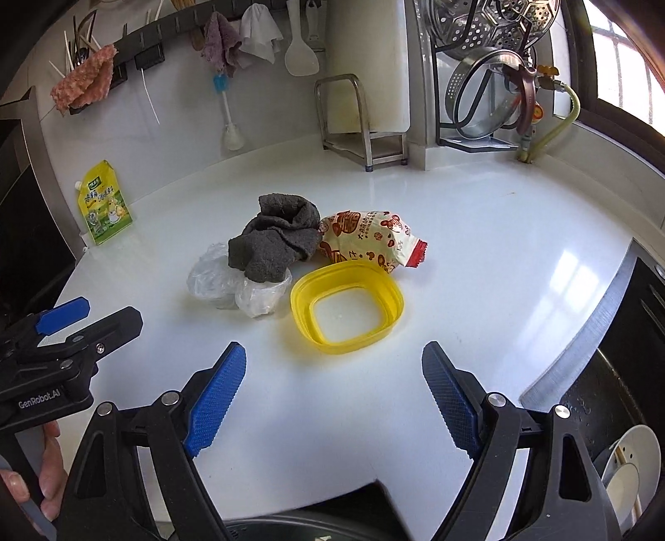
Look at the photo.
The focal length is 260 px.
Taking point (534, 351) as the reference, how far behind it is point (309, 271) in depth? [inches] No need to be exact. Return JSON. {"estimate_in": 4}
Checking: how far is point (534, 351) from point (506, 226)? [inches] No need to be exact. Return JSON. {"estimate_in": 7}
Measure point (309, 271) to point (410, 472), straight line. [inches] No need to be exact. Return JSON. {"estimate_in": 7}
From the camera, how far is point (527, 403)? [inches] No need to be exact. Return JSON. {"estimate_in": 4}
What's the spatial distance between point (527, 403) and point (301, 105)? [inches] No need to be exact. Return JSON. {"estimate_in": 24}
